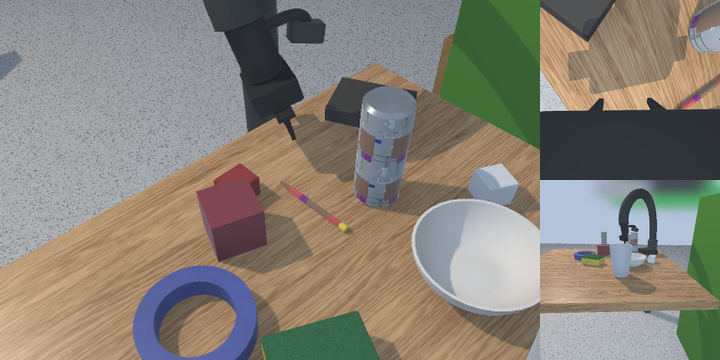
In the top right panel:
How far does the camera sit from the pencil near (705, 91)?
Approximately 16.4 centimeters.

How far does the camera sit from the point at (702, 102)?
Approximately 17.6 centimeters.

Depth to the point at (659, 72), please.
Approximately 14.4 centimeters.

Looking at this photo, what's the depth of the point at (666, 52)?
Approximately 14.3 centimeters.

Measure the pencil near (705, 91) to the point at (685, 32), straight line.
Approximately 8.1 centimeters.

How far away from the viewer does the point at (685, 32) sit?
Approximately 14.7 centimeters.

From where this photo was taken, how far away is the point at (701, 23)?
Approximately 13.0 centimeters.

